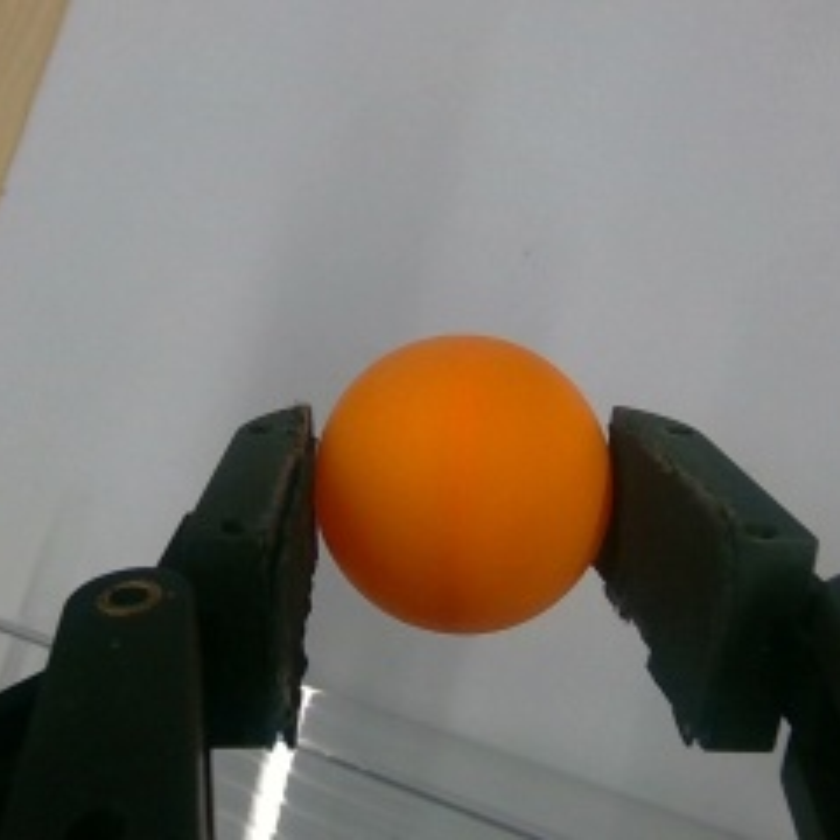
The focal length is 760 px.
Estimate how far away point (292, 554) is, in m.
0.08
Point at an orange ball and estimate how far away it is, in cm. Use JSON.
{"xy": [463, 474], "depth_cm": 8.1}
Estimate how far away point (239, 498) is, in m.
0.08
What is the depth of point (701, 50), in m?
0.28
